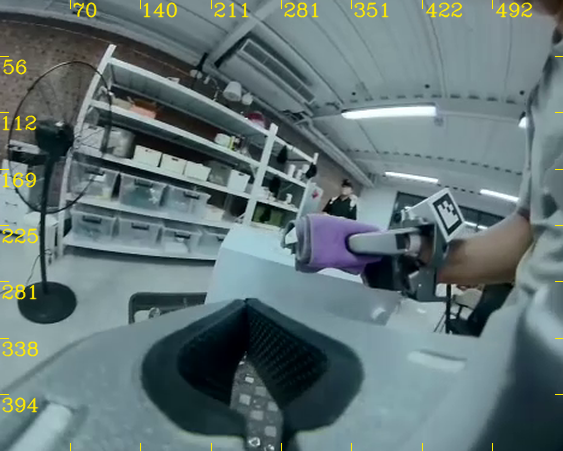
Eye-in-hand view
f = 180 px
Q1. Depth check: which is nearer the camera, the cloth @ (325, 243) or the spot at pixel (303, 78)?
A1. The cloth @ (325, 243).

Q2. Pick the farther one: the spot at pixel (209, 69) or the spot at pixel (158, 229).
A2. The spot at pixel (209, 69).

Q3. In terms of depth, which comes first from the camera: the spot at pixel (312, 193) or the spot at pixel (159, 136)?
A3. The spot at pixel (159, 136).

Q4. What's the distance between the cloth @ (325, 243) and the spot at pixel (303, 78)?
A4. 2.90 metres.

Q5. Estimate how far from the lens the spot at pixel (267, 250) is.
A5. 0.39 metres.

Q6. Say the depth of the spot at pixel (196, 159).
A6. 2.10 metres.

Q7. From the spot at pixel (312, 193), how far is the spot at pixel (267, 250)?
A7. 2.83 metres.

